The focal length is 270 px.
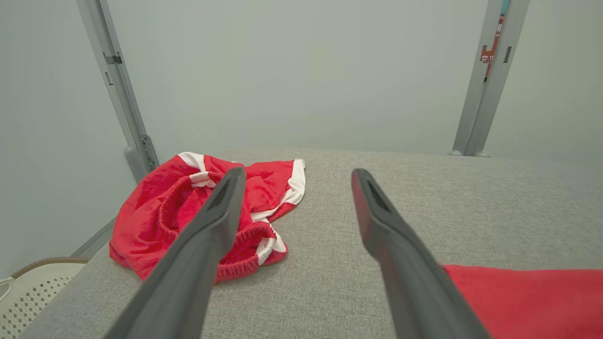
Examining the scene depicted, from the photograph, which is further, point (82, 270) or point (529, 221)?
point (529, 221)

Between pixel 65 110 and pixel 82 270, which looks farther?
pixel 65 110

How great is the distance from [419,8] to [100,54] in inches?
31.04

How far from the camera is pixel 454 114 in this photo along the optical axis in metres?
0.684

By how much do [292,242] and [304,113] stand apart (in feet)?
1.743

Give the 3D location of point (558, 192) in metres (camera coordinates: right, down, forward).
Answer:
(0.314, 0.028, 0.330)

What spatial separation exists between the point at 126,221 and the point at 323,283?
0.220 m

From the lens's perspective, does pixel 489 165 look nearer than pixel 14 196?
Yes

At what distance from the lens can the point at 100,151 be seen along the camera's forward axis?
2.226ft

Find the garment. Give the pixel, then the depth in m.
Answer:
[537, 312], 0.201 m

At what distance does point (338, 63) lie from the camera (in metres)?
0.669

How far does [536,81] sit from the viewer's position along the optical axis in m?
0.613

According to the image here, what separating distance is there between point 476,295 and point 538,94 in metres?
0.645

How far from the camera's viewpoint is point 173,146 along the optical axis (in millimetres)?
893

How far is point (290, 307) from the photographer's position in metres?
0.216

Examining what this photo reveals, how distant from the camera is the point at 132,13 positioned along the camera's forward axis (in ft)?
2.250

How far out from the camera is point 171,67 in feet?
2.453

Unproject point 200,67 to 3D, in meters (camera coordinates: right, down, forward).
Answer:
(-0.287, -0.293, 0.733)
